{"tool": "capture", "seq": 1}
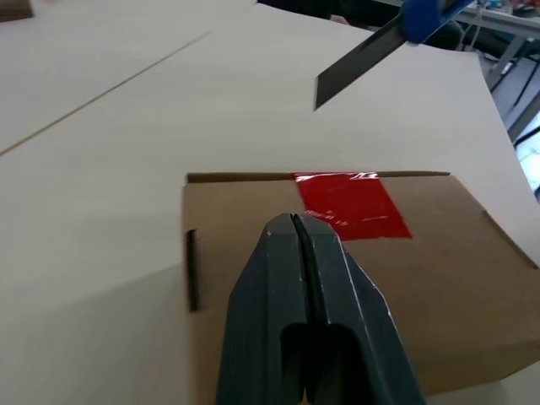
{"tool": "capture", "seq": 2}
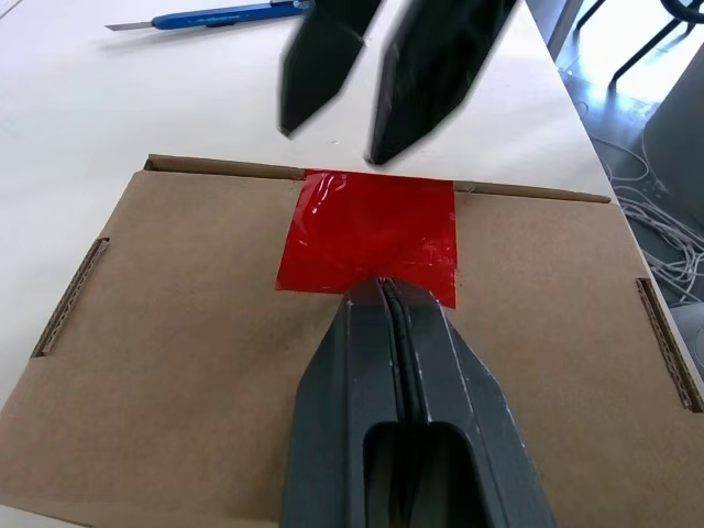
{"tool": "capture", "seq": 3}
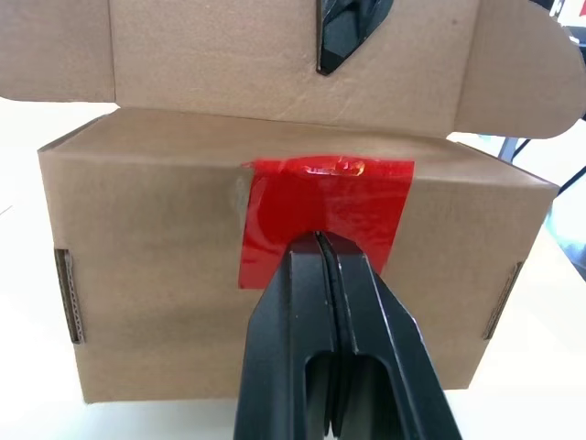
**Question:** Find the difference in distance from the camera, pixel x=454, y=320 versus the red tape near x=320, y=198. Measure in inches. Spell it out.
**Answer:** One inch.

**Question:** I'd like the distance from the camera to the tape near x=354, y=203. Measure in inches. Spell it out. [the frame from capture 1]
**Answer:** Six inches.

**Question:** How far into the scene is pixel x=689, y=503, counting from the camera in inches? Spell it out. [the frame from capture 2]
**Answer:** Three inches.

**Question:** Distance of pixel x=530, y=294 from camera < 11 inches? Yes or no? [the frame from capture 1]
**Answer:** Yes.

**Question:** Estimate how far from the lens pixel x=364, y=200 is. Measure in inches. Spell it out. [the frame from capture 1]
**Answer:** Six inches.

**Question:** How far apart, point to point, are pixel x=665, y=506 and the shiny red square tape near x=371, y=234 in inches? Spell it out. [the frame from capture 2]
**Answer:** Three inches.

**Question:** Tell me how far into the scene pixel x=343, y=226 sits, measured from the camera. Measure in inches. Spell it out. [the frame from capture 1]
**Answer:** Six inches.

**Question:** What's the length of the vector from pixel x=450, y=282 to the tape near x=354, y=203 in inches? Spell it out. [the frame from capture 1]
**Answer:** Two inches.

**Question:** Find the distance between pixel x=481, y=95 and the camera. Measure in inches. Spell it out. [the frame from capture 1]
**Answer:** Seventeen inches.

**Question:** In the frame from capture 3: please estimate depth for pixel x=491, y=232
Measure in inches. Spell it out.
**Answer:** Four inches.

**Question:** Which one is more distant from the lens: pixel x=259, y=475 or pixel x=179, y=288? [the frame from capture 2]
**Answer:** Pixel x=179, y=288.

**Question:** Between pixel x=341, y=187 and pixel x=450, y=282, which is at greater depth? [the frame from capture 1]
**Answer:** Pixel x=341, y=187.

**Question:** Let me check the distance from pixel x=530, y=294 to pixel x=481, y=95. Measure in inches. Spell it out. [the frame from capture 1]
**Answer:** Sixteen inches.

